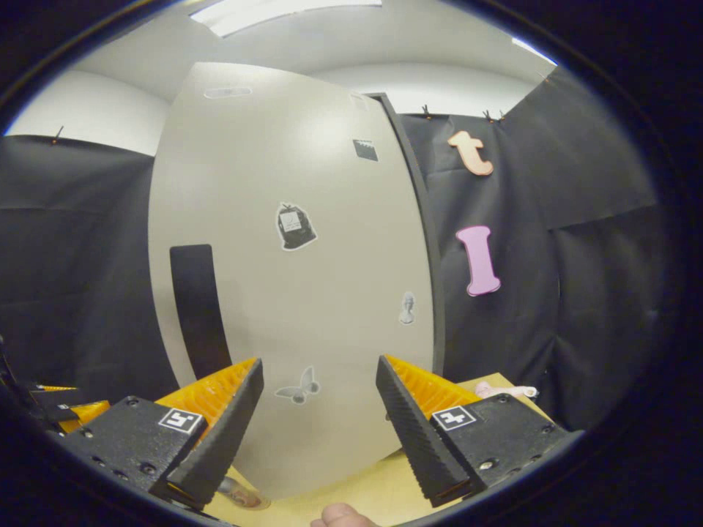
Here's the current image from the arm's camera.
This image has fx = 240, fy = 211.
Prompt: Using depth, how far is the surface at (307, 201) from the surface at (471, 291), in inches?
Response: 30.4 inches

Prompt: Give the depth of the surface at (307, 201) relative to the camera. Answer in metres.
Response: 0.221 metres

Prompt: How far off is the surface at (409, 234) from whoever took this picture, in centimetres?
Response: 30.9 centimetres

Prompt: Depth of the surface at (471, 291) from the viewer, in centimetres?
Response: 78.6 centimetres

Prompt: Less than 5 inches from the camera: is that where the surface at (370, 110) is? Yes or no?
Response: No

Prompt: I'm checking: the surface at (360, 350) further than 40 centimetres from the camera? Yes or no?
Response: No

